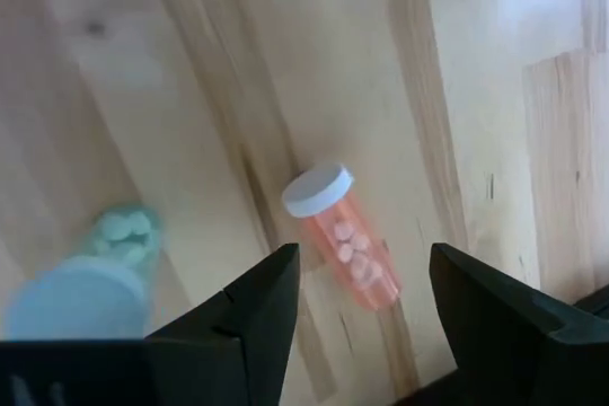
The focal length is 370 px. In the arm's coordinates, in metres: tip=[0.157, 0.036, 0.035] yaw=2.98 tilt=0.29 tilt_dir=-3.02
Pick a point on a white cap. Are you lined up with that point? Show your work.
White cap: at (317, 190)
Where the gripper would land: (329, 210)
Offset right in the picture ≈ -0.004 m
Offset up in the picture ≈ 0.008 m
Picture right, in the arm's axes = (cos(yaw), sin(yaw)) = (cos(2.98), sin(2.98)) = (-0.987, 0.161)
Picture up, in the arm's axes = (-sin(yaw), cos(yaw)) = (-0.161, -0.987)
Move = offset right × picture right + offset up × picture up = -0.004 × (-0.987, 0.161) + 0.008 × (-0.161, -0.987) = (0.003, -0.009) m
Goal = tip + move = (0.157, 0.036) + (0.003, -0.009) = (0.160, 0.027) m
Distance to move = √(0.003² + (-0.009)²) = 0.009 m
Lined up (within 0.02 m)? 0.009 < 0.02, so yes
